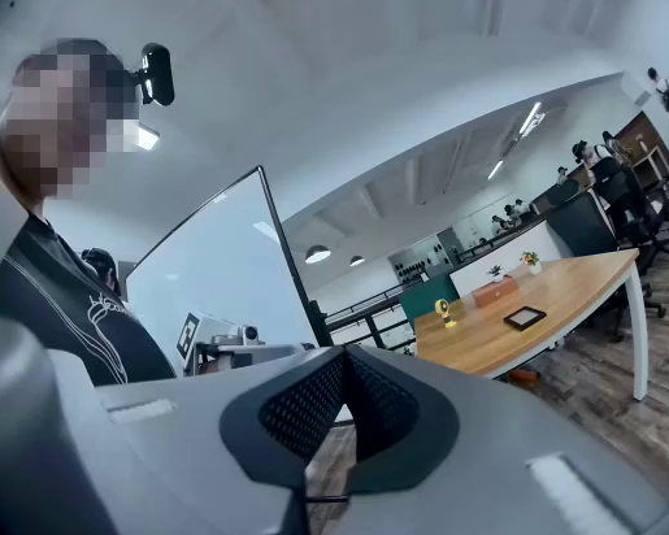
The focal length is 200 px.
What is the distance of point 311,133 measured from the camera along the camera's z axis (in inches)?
80.37

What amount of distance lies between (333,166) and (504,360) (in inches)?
80.20

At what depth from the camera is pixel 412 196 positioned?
510.2 centimetres

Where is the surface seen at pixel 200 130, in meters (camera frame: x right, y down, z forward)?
(-1.697, -1.654, 1.855)

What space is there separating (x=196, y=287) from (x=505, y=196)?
273.91 inches

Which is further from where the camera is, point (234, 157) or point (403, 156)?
point (234, 157)

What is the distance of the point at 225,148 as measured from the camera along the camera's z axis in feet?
7.426

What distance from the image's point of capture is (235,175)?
2458 millimetres

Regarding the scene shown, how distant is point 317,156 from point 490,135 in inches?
183.42

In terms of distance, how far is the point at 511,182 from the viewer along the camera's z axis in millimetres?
4235

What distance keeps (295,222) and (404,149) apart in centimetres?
139.0

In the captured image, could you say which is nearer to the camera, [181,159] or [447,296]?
[447,296]

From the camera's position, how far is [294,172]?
207.9 cm

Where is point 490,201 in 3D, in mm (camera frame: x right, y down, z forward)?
(4505, -1845, 4504)

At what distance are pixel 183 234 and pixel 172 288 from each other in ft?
0.865

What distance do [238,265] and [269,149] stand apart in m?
2.249

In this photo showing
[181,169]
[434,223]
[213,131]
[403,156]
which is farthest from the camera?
[434,223]

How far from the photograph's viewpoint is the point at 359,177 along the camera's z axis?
1.784 metres

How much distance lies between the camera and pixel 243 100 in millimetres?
1737

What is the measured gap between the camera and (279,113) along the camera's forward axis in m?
2.063

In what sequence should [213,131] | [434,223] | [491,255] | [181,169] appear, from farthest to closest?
[434,223] > [181,169] > [213,131] > [491,255]

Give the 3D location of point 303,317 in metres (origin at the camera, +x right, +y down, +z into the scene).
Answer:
(-0.098, 0.156, 0.605)
